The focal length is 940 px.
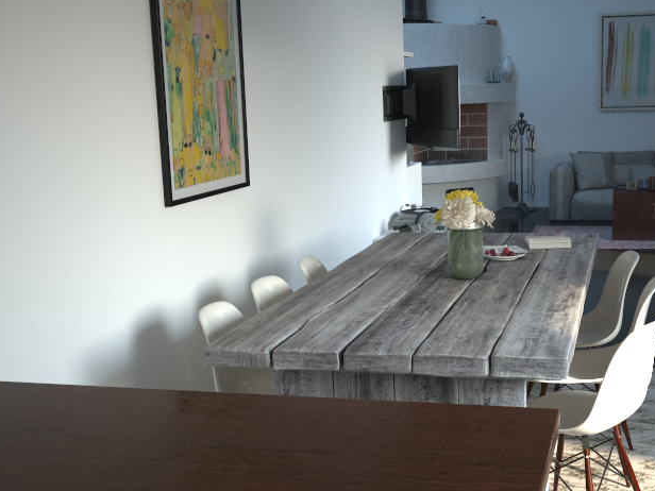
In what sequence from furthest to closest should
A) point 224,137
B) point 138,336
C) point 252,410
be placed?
point 224,137
point 138,336
point 252,410

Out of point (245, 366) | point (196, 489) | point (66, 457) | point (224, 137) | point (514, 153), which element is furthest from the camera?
point (514, 153)

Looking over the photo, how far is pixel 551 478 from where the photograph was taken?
12.1 feet

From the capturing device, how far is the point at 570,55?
11.7 m

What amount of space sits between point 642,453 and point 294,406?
2.44 meters

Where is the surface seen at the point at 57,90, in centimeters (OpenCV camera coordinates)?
(-87, -50, 315)

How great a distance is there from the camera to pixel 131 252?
3.59 m

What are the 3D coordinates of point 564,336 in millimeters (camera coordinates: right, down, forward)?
(744, 286, 2911)

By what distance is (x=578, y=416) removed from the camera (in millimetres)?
3279

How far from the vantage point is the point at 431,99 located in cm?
726

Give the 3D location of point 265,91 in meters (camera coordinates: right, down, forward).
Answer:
(-0.31, -0.77, 4.83)

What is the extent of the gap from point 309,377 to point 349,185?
3.20 m

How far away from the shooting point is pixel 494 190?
38.9 feet

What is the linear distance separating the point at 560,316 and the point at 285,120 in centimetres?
236

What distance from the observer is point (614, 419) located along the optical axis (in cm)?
301

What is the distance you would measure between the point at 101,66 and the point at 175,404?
68.3 inches

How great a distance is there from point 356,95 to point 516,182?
6.24 m

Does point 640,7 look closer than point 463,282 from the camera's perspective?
No

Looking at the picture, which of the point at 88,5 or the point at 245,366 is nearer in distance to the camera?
the point at 245,366

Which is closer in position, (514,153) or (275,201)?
(275,201)

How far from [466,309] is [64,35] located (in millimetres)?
1634

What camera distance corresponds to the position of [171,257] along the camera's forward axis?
3893 mm

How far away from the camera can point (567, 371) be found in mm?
2686
